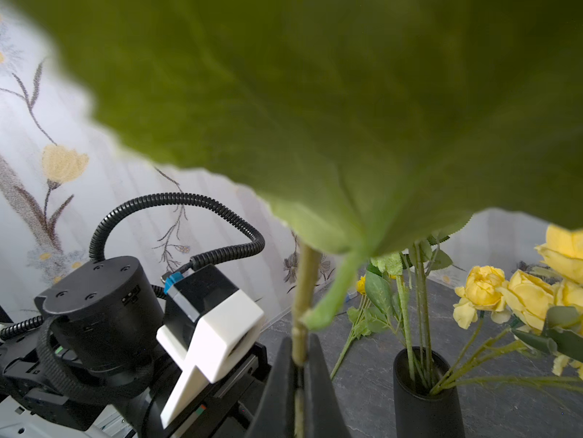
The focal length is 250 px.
**Question:** With the spot at (x=206, y=341) as zero, what's the depth of the spot at (x=83, y=177)?
**Answer:** 42 cm

**Question:** Distance of the black vase near (x=421, y=399) from the lens?
**Answer:** 30 cm

**Question:** Guess how far the spot at (x=43, y=146) is from the lens.
**Answer:** 51 cm

**Question:** Measure how far the black vase near (x=421, y=399) and the spot at (x=35, y=391) are from each other.
**Answer:** 39 cm

